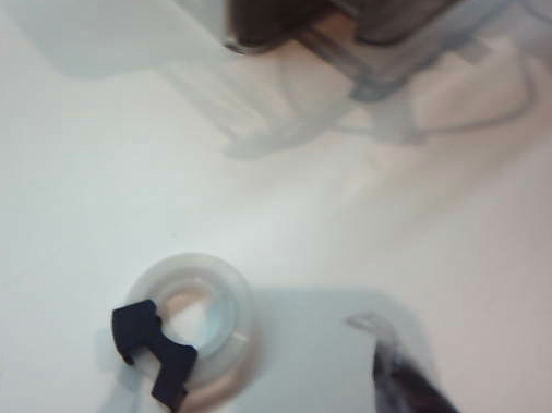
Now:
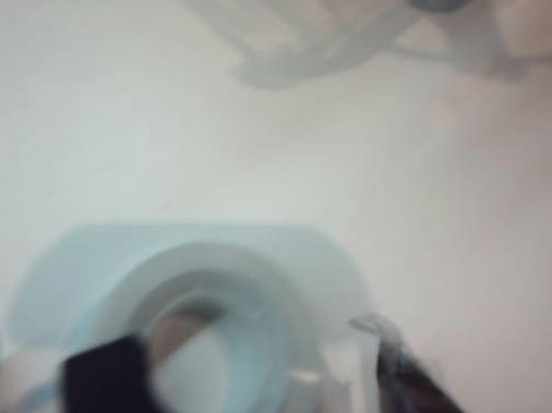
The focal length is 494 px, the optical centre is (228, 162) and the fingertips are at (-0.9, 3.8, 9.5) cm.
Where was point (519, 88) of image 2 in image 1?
[424, 151]
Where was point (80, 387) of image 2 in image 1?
[121, 323]
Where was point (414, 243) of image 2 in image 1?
[334, 256]
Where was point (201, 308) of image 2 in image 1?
[192, 290]
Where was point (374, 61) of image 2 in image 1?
[321, 137]
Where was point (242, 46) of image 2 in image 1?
[229, 132]
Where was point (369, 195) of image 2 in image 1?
[308, 226]
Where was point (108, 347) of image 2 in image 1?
[135, 304]
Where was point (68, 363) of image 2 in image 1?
[114, 311]
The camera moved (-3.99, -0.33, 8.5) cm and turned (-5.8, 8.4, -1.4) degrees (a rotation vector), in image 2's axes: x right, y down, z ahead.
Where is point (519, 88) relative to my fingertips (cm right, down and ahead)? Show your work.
Match in image 1: (424, 151)
Lens distortion: small
Without the rotation = (424, 151) rotated by (5.8, -8.4, 1.4) degrees = (346, 106)
Shift in x = 346 − 519 = -173 px
Pixels from centre = 346 − 228 = 118 px
Depth = (focal length × move right − pixels from centre × move ahead) / shift = (494 × (-3.99) − 118 × 8.5) / (-173) = (-1971.06 − 1003) / (-173) = -2974.06 / (-173) = 17.2 cm
Right of the camera = (x − centre x) × depth / focal length = (519 − 228) × 17.2 / 494 = 10.1 cm
Down from the camera = (y − centre y) × depth / focal length = (88 − 162) × 17.2 / 494 = -2.6 cm
From the fingertips = (right, down, depth) − fingertips = (10.1, -2.6, 17.2) − (-0.9, 3.8, 9.5) = (11.0, -6.4, 7.7) cm
Between the fingers? no
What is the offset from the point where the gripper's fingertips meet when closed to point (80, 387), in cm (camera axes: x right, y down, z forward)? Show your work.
Match in image 1: (121, 323)
Lens distortion: small
Without the rotation = (121, 323) rotated by (5.8, -8.4, 1.4) degrees = (43, 271)
Shift in y = 271 − 387 = -116 px
Pixels from centre = 271 − 162 = 109 px
Depth = (focal length × move down − pixels from centre × move ahead) / shift = (494 × (-0.33) − 109 × 8.5) / (-116) = (-163.02 − 926.5) / (-116) = -1089.52 / (-116) = 9.4 cm
Right of the camera = (x − centre x) × depth / focal length = (80 − 228) × 9.4 / 494 = -2.8 cm
Down from the camera = (y − centre y) × depth / focal length = (387 − 162) × 9.4 / 494 = 4.3 cm
From the fingertips = (right, down, depth) − fingertips = (-2.8, 4.3, 9.4) − (-0.9, 3.8, 9.5) = (-1.9, 0.5, -0.1) cm
Between the fingers? yes
